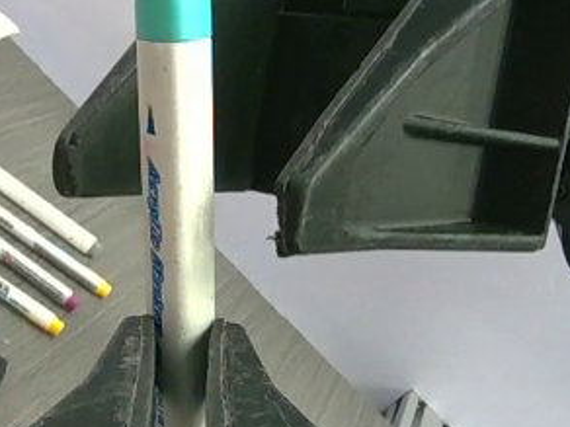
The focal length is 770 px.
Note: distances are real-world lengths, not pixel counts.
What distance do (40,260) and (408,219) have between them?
0.371 meters

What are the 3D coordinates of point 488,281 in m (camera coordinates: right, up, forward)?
(0.167, -0.057, 0.657)

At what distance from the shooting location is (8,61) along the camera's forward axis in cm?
62.4

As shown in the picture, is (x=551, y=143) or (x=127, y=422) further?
(x=551, y=143)

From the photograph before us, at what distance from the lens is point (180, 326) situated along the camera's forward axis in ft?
0.429

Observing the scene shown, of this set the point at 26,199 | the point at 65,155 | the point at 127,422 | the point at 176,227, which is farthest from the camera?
the point at 26,199

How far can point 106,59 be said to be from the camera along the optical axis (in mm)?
690

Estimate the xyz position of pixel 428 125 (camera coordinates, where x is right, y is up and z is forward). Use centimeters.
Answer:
(2.7, 1.7, 15.2)

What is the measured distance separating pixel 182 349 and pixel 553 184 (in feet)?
0.301

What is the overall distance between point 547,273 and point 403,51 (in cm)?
54.0

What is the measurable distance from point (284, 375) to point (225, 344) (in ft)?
1.529

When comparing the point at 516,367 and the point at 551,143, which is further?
the point at 516,367

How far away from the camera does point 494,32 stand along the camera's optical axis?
0.553 feet

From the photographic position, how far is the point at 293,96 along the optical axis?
0.208m

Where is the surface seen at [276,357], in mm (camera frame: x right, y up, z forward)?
(-8, -112, 590)

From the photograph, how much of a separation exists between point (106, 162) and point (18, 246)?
34.7 cm

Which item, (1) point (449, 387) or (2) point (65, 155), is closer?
(2) point (65, 155)

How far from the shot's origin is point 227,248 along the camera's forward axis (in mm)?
702

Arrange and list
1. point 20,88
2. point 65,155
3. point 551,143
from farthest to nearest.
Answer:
point 20,88 > point 551,143 > point 65,155

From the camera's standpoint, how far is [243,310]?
60.6 centimetres

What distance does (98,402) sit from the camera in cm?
9.7

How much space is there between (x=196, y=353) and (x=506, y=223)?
0.086 meters

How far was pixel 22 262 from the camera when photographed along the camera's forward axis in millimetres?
453
